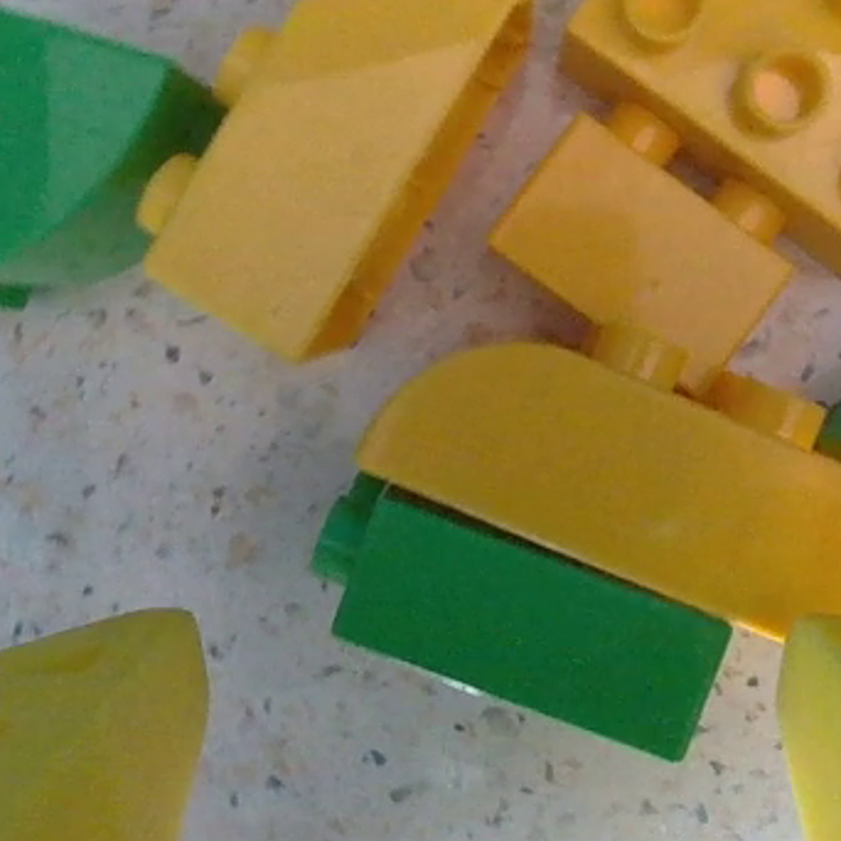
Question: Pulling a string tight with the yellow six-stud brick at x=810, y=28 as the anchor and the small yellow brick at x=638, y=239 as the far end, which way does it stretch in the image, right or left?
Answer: left

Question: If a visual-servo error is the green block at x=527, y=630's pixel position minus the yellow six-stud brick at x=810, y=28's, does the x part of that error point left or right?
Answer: left

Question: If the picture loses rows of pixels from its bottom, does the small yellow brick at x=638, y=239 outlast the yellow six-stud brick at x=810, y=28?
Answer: no

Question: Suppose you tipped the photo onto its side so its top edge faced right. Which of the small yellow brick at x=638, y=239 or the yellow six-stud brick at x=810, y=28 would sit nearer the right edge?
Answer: the yellow six-stud brick

